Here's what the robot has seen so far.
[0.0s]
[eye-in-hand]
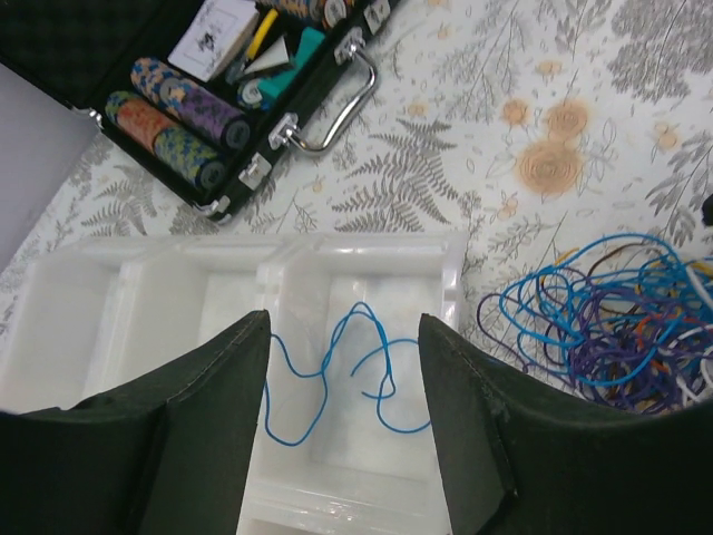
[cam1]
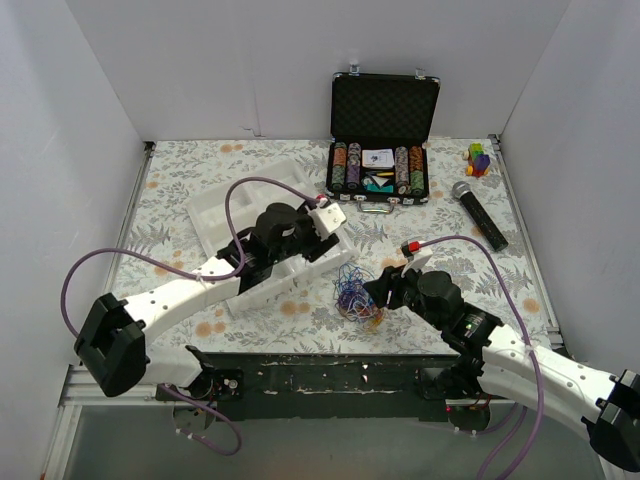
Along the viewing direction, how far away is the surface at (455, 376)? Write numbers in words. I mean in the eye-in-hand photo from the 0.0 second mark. Ten centimetres
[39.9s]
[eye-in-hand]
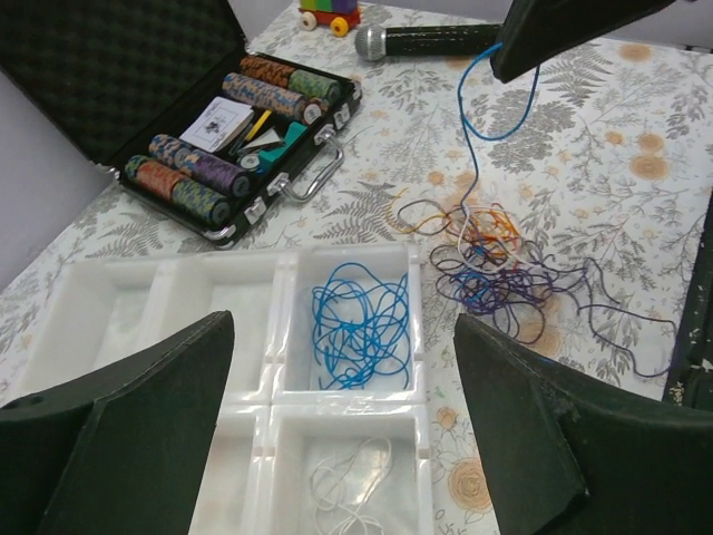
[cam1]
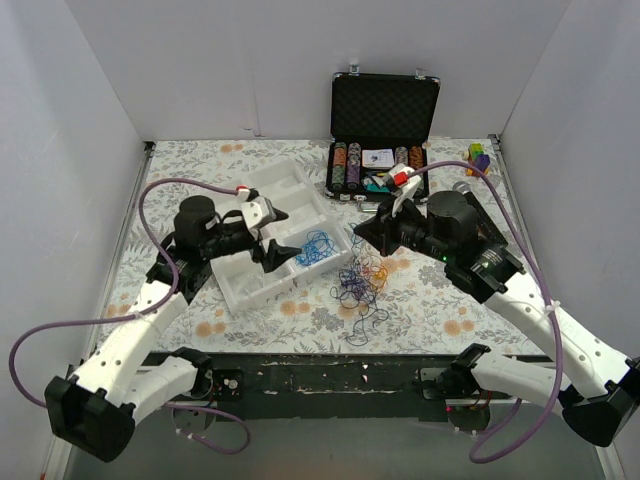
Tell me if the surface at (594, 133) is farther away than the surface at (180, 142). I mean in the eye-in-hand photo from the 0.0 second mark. No
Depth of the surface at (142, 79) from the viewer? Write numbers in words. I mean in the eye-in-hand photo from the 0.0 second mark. Forty-four centimetres
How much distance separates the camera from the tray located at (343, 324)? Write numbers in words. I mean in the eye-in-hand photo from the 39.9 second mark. Forty-five centimetres
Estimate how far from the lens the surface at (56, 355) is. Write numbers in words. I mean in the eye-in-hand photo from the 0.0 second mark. Thirty-eight centimetres
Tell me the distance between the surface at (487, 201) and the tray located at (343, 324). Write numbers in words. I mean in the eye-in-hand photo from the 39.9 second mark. Twenty-two centimetres
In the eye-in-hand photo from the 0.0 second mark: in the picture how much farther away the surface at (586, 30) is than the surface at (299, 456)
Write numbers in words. Five centimetres
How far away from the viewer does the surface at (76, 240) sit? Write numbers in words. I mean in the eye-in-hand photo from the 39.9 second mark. Fifty-seven centimetres
